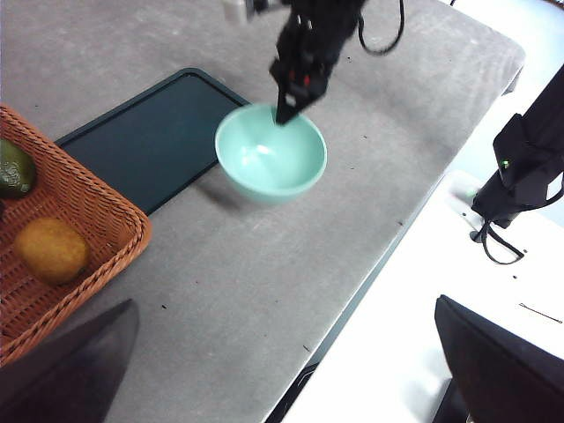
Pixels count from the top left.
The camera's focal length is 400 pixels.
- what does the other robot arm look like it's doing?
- Handling the mint green bowl
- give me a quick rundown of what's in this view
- A grey tabletop has a brown woven basket at the left with a dark green item and a round yellowish-brown item in it, plus a dark flat tray behind. A mint green bowl sits near the middle with a black gripper at its rim. A white surface with some black hardware is on the right.
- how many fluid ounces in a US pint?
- 16 fluid ounces
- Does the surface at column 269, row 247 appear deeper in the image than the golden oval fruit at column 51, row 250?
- yes
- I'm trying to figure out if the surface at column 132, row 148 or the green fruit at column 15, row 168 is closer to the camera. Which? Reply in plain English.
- Pretty sure it's the green fruit at column 15, row 168.
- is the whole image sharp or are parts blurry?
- Partly blurry, mainly the close-up gripper fingers and the moving arm
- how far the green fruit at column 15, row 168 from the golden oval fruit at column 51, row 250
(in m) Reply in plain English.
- Around 0.115 m, point to point.
